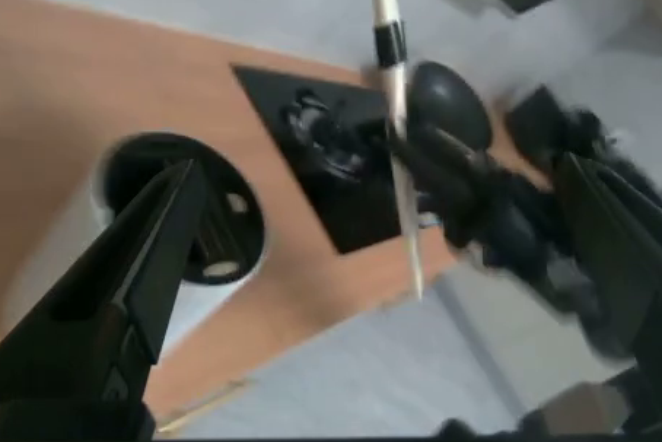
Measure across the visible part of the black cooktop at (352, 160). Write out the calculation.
Actual span ≈ 39.5 cm
Endpoints: (304, 77), (396, 235)
Span in the image = √((396 - 304)² + (235 - 77)²) = 183 px
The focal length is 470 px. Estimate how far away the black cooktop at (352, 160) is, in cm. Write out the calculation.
Distance = focal length × actual span / span in the image = 470 × 39.5 / 183 = 101.4 cm
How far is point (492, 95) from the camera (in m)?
1.903
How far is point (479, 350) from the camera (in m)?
2.224
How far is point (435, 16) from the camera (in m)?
1.202
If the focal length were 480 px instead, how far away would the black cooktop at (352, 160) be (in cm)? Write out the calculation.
Distance = focal length × actual span / span in the image = 480 × 39.5 / 183 = 103.6 cm
